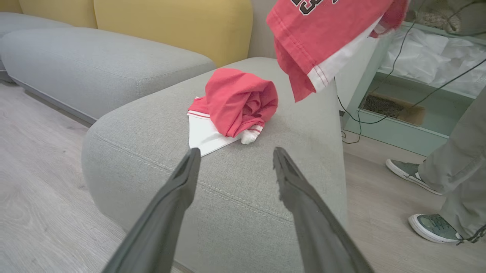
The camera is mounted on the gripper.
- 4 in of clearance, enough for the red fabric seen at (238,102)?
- no
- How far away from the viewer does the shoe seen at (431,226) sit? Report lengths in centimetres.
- It's roughly 62.0 cm from the lens.
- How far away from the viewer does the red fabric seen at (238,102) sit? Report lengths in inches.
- It's about 13.2 in away.
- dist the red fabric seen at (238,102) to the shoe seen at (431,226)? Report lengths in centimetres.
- Estimated: 84.5 cm.
